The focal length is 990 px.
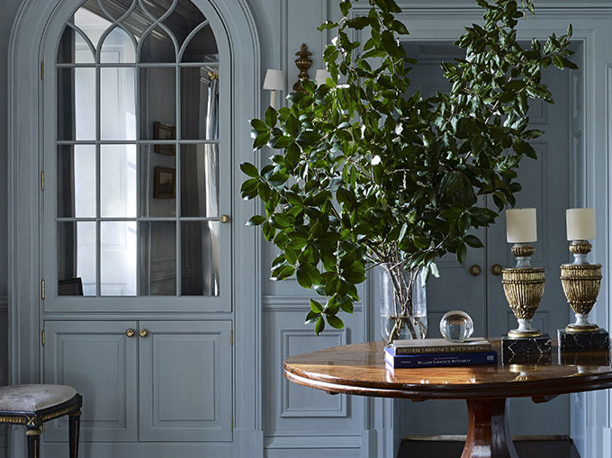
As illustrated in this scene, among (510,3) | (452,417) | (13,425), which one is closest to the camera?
(510,3)

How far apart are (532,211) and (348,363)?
0.77 m

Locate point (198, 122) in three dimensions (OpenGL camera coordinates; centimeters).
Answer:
(-55, 55, -510)

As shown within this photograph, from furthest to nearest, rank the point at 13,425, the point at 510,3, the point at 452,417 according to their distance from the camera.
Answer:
the point at 452,417 → the point at 13,425 → the point at 510,3

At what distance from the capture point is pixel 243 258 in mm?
5040

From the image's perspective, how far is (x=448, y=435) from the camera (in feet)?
18.8

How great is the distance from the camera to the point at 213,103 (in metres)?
5.09

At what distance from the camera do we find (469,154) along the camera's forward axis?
2974 millimetres

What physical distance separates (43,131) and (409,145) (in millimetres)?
2725

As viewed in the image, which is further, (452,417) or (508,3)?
(452,417)

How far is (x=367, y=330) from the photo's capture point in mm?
5061

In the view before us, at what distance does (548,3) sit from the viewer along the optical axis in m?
5.01

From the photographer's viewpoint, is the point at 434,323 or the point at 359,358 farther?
the point at 434,323

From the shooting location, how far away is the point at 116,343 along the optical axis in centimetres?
510

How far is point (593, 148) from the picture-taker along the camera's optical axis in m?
5.03

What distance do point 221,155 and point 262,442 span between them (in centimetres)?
147

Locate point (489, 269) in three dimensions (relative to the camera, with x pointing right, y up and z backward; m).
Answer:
(1.05, -0.23, -5.73)

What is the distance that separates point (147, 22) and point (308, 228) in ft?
8.59

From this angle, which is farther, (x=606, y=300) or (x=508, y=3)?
(x=606, y=300)

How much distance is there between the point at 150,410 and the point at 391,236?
254 cm

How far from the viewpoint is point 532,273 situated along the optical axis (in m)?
3.19

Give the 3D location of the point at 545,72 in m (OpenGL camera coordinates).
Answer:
(1.37, 0.90, -5.69)

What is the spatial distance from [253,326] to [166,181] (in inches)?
34.2
